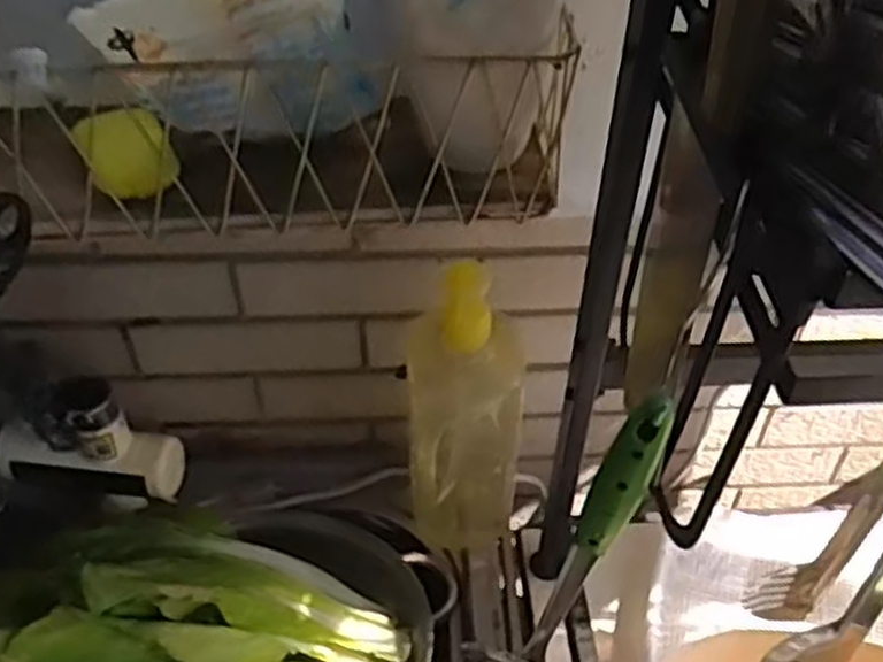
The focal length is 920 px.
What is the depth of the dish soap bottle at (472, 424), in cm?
75.0
